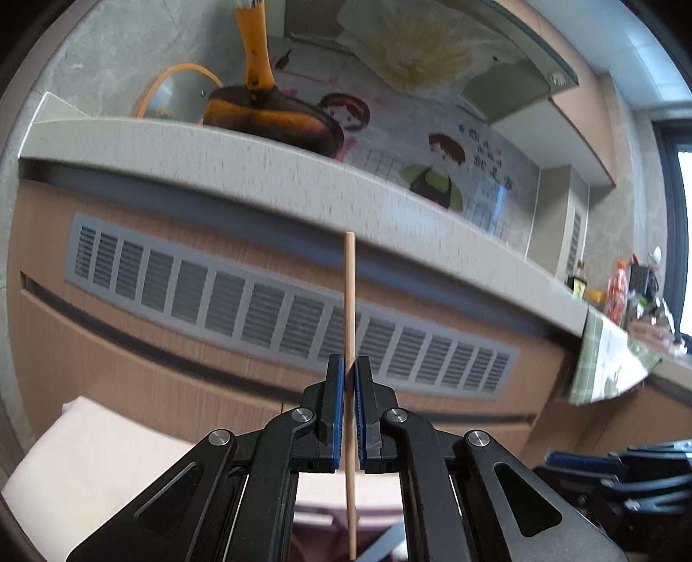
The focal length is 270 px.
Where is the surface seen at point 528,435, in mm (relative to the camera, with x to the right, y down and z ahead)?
(341, 268, 360)

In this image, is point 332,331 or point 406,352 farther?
point 406,352

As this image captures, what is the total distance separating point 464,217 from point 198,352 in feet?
3.052

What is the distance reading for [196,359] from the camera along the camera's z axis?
0.224 meters

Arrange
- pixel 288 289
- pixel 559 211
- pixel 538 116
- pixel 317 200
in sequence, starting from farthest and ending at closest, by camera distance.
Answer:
pixel 559 211 → pixel 538 116 → pixel 288 289 → pixel 317 200

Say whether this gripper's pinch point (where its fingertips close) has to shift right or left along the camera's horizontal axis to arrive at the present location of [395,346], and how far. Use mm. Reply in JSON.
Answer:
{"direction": "right", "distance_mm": 50}

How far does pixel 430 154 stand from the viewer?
0.814 meters

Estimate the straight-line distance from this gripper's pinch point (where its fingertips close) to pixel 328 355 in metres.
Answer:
0.124

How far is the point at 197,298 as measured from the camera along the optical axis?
21.6cm

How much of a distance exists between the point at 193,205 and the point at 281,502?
9.37 inches

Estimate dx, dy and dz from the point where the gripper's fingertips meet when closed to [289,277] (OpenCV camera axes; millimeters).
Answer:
(-50, -48, 102)

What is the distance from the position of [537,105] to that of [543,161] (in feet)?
1.217

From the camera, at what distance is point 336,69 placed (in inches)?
27.34

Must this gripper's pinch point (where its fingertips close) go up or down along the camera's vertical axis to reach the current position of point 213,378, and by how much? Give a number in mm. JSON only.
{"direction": "down", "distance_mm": 55}

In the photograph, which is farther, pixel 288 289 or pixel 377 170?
pixel 377 170

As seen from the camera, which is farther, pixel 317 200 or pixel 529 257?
pixel 529 257

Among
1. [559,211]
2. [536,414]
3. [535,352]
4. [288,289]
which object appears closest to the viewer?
[288,289]

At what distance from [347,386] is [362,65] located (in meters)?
1.054

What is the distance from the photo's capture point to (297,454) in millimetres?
66

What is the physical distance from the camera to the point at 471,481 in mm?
51

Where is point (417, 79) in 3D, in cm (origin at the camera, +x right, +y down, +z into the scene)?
(22.5, -68.6, 63.1)

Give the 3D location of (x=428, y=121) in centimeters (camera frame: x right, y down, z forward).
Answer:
(29.7, -62.0, 79.0)

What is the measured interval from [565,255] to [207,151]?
1162 mm

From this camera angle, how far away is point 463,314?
27.8 centimetres

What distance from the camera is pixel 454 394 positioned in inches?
11.57

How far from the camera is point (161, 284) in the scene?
0.678ft

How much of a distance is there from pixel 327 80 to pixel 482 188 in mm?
694
